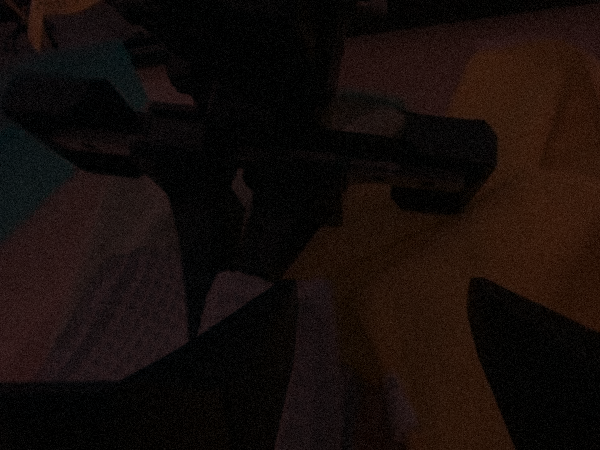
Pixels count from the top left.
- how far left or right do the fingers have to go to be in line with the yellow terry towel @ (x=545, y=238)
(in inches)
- 2.7 inches right.
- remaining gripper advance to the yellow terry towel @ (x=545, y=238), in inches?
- ~2.2 inches.
